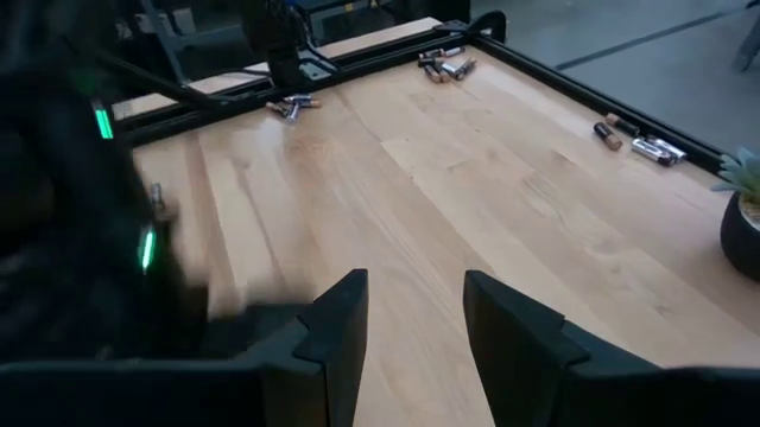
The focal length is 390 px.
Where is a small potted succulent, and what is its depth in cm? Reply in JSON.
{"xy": [740, 227], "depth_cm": 32.6}
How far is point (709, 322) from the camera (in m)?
0.32
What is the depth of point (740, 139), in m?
1.77
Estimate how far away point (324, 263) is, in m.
0.41
